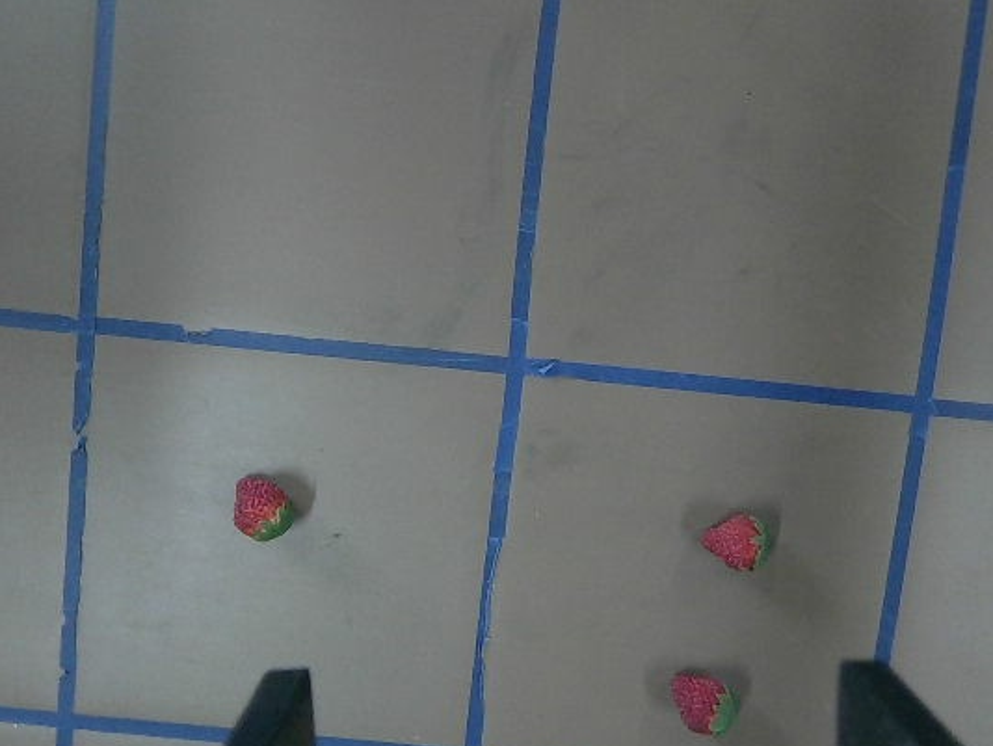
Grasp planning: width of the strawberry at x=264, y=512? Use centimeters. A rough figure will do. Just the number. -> 3
